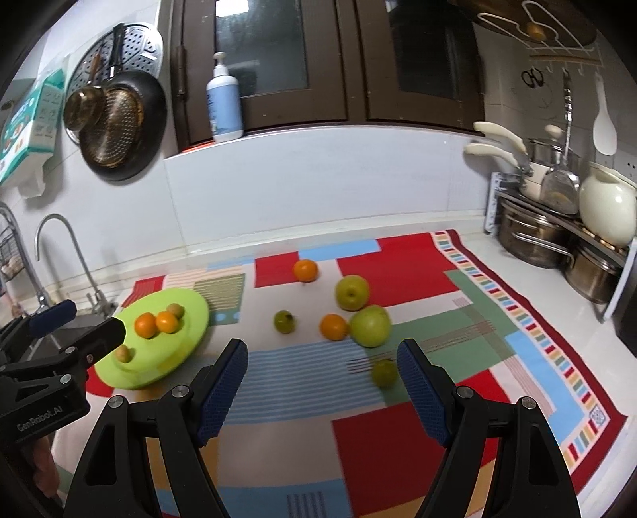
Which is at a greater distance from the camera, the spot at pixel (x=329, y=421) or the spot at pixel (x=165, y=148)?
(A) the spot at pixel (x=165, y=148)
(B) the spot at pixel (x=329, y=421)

(A) the spot at pixel (x=165, y=148)

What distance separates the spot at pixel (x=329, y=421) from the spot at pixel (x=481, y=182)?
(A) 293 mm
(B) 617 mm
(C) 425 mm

(B) 617 mm

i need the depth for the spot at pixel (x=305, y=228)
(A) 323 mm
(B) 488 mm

(B) 488 mm

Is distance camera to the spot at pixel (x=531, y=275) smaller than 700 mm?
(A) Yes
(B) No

(A) Yes

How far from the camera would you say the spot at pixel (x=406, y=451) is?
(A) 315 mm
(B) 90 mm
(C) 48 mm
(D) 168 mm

(D) 168 mm

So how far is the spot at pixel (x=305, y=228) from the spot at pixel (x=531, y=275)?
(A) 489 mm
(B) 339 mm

(A) 489 mm

